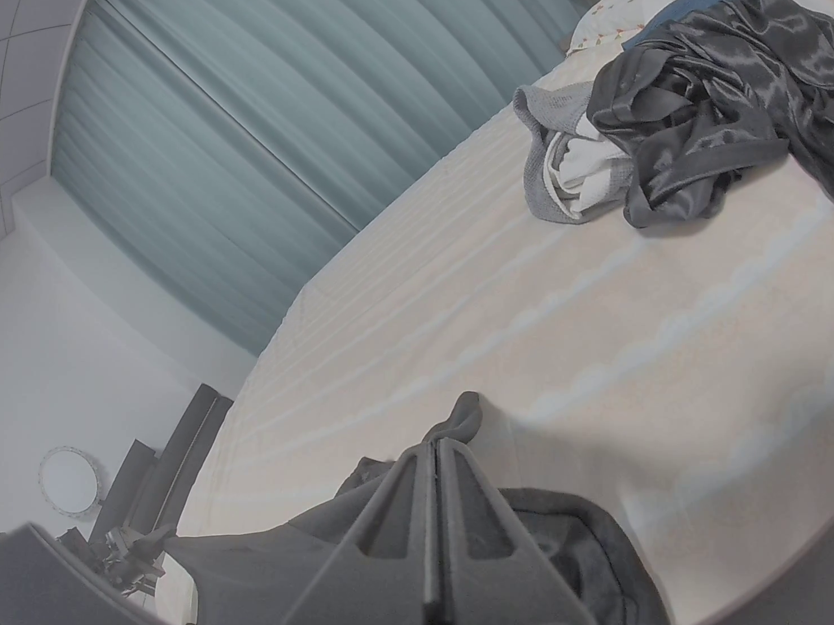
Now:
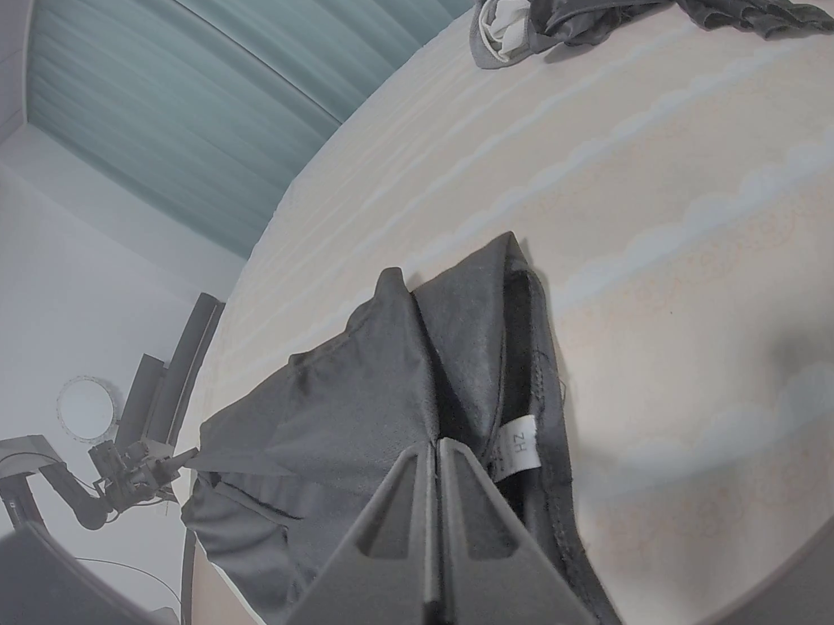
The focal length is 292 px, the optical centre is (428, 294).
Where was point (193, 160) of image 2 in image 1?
[208, 250]
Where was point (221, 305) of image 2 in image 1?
[223, 398]
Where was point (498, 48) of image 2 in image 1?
[570, 201]
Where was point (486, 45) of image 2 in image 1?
[551, 194]
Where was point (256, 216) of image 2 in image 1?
[266, 313]
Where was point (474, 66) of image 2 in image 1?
[527, 211]
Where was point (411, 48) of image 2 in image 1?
[430, 159]
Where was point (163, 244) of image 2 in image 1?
[169, 328]
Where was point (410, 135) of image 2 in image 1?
[451, 300]
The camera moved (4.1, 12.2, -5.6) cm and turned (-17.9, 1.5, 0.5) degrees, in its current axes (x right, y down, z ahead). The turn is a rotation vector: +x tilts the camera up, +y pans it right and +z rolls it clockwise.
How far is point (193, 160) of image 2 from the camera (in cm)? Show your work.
In image 1: (208, 250)
Lens distortion: too large to triangulate
Depth by eye ≈ 155.3 cm
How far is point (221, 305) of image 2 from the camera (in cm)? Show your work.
In image 1: (223, 398)
Lens distortion: too large to triangulate
Depth by eye ≈ 209.1 cm
